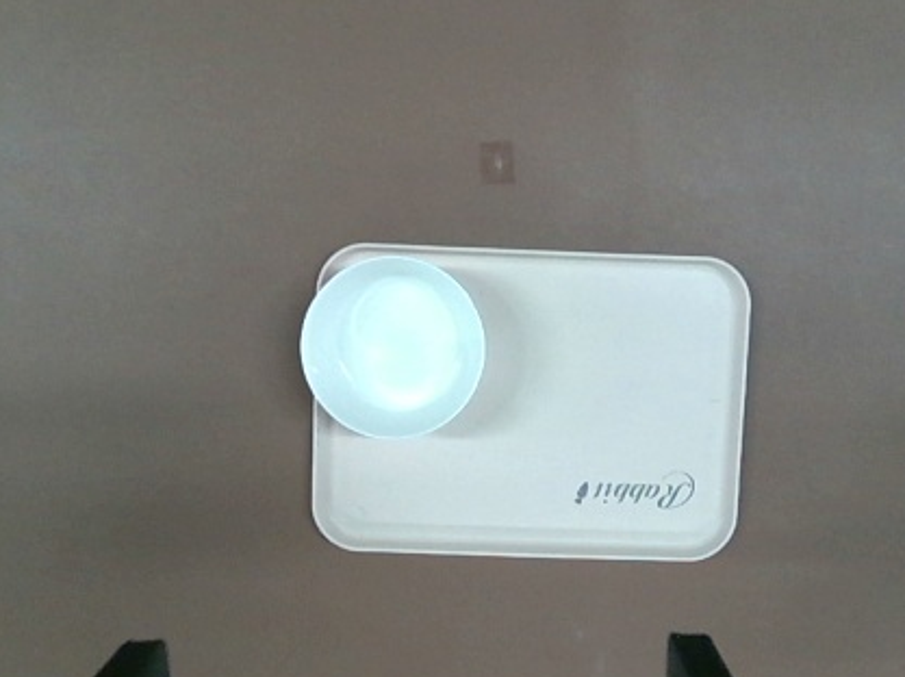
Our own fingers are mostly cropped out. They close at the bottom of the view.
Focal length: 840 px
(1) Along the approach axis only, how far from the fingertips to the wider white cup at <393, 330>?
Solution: approximately 0.419 m
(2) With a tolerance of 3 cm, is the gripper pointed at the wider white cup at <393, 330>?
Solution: no
